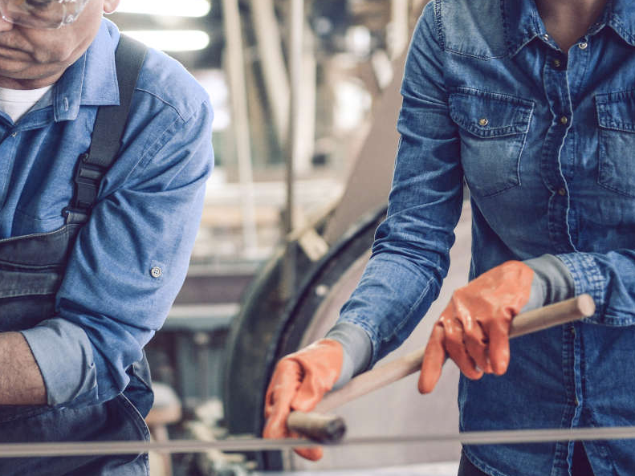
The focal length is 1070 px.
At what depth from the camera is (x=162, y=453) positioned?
3783 mm

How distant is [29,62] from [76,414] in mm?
534

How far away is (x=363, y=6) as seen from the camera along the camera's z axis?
6.91m

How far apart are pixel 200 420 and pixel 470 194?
3011mm

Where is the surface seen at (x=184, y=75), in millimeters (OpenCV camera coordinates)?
(-217, -265, 1712)

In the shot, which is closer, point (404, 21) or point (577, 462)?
point (577, 462)

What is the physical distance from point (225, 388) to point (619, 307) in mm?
2336

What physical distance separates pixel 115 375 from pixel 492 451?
1.82 feet

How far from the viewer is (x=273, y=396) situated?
145 cm

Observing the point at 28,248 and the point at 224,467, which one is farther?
the point at 224,467

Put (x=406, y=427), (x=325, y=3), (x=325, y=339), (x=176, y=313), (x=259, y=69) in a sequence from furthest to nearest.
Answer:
1. (x=259, y=69)
2. (x=325, y=3)
3. (x=176, y=313)
4. (x=406, y=427)
5. (x=325, y=339)

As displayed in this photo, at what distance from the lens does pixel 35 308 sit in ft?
5.22

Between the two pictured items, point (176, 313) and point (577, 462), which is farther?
point (176, 313)

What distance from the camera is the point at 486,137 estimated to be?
1573 mm

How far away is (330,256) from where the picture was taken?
2.88m

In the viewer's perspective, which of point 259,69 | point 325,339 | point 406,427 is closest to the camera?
point 325,339

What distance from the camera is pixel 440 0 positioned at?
65.0 inches

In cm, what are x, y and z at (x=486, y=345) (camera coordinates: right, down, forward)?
(22, 14, 144)

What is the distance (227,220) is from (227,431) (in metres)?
4.40

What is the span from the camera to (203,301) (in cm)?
575

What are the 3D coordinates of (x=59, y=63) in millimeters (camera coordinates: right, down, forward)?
(-384, -259, 1543)

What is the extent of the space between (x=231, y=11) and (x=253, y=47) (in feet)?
36.2

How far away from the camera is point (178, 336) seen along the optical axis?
210 inches
